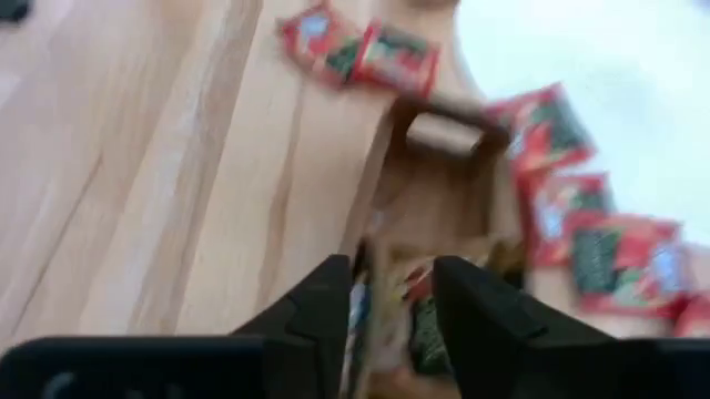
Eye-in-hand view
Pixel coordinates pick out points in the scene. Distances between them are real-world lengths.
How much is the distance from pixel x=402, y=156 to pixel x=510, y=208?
about 0.081 m
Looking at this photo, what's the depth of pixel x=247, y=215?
about 0.213 m
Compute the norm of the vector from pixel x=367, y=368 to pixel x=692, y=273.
about 0.224 m
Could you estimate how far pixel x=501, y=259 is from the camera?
about 0.221 m
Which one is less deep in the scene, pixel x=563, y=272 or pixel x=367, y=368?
pixel x=367, y=368
